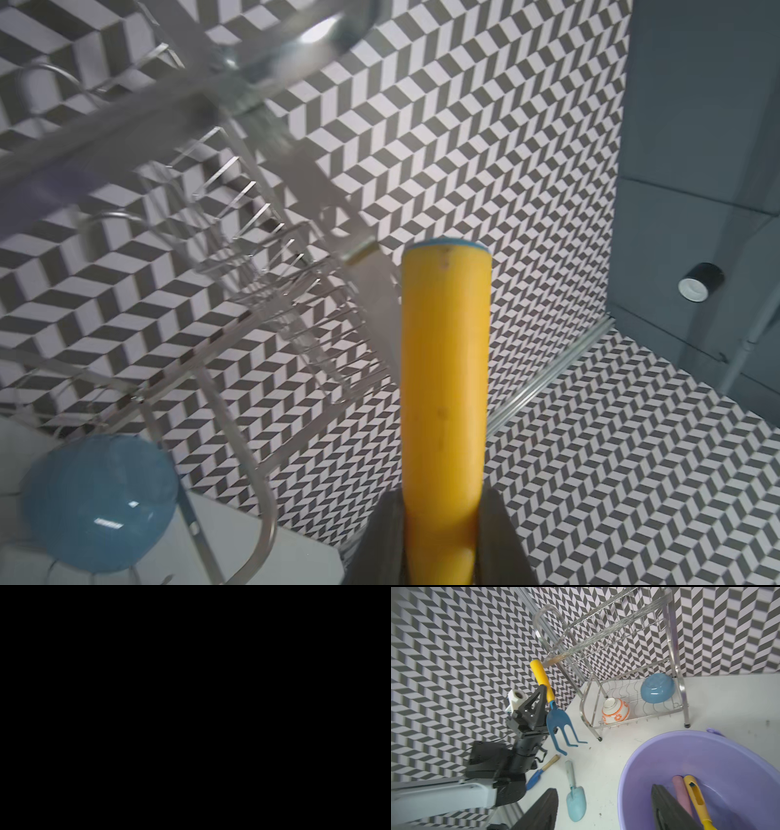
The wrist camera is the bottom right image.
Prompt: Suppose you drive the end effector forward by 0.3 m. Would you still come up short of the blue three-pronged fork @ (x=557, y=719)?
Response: Nope.

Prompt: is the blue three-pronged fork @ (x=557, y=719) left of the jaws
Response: Yep.

